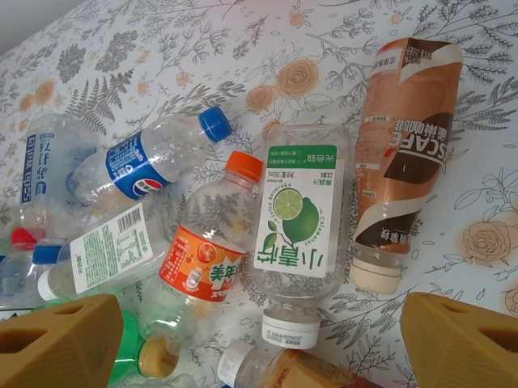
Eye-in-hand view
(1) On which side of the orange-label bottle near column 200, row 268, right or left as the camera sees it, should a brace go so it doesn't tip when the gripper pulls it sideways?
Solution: right
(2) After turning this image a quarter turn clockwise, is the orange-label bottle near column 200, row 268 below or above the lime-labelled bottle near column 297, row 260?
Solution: above
